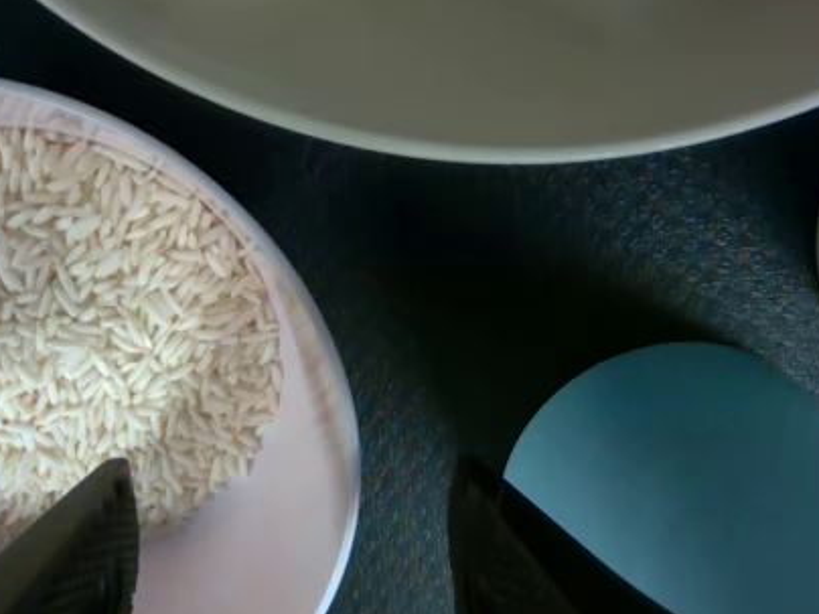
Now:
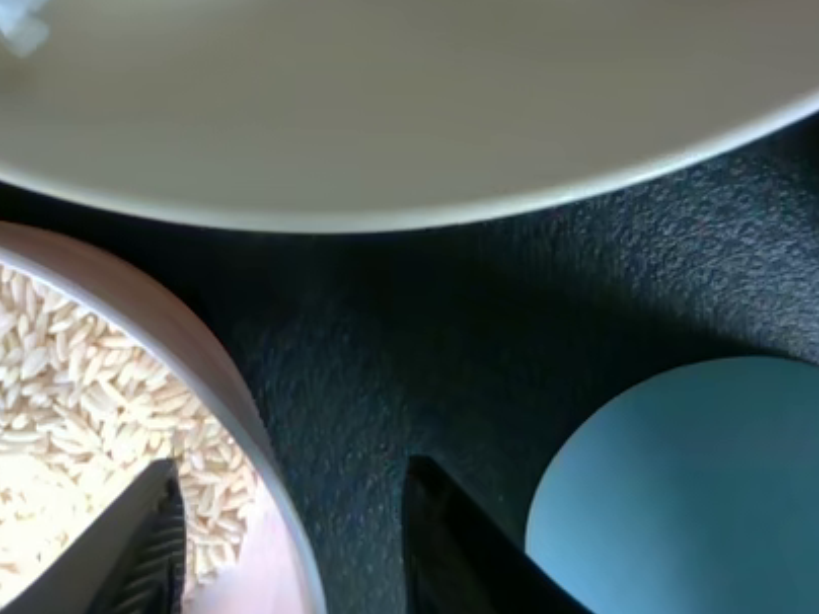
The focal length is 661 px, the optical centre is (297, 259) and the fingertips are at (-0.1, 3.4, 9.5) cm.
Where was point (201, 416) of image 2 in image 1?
[242, 334]
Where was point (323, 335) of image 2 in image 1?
[354, 280]
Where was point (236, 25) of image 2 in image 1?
out of view
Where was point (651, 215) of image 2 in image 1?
[646, 211]
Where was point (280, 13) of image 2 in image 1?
out of view
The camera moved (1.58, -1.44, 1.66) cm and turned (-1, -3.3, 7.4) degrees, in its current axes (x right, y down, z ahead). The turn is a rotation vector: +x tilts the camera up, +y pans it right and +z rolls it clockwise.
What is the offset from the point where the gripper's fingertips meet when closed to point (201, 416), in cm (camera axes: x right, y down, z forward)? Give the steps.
Match in image 1: (242, 334)
Lens distortion: small
Without the rotation = (242, 334) rotated by (1, 3.3, -7.4) degrees = (289, 326)
Shift in y = 326 - 416 = -90 px
Pixels from centre = 326 - 259 = 67 px
Depth = (focal length * move down - pixels from centre * move ahead) / shift = (661 * (-1.44) - 67 * 1.66) / (-90) = (-951.84 - 111.22) / (-90) = -1063.06 / (-90) = 11.8 cm
Right of the camera = (x - centre x) * depth / focal length = (201 - 297) * 11.8 / 661 = -1.7 cm
Down from the camera = (y - centre y) * depth / focal length = (416 - 259) * 11.8 / 661 = 2.8 cm
Offset = (right, down, depth) - fingertips = (-1.7, 2.8, 11.8) - (-0.1, 3.4, 9.5) = (-1.6, -0.6, 2.3) cm
Would the fingertips close on that exact spot? no
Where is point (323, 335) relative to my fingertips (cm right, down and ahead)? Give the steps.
Match in image 1: (354, 280)
Lens distortion: small
Without the rotation = (354, 280) rotated by (1, 3.3, -7.4) degrees = (394, 259)
Shift in y = 259 - 335 = -76 px
Pixels from centre = 259 - 259 = 0 px
Depth = (focal length * move down - pixels from centre * move ahead) / shift = (661 * (-1.44) - 0 * 1.66) / (-76) = (-951.84 - 0) / (-76) = -951.84 / (-76) = 12.5 cm
Right of the camera = (x - centre x) * depth / focal length = (323 - 297) * 12.5 / 661 = 0.5 cm
Down from the camera = (y - centre y) * depth / focal length = (335 - 259) * 12.5 / 661 = 1.4 cm
Offset = (right, down, depth) - fingertips = (0.5, 1.4, 12.5) - (-0.1, 3.4, 9.5) = (0.6, -2.0, 3.0) cm
Would the fingertips close on that exact spot? no
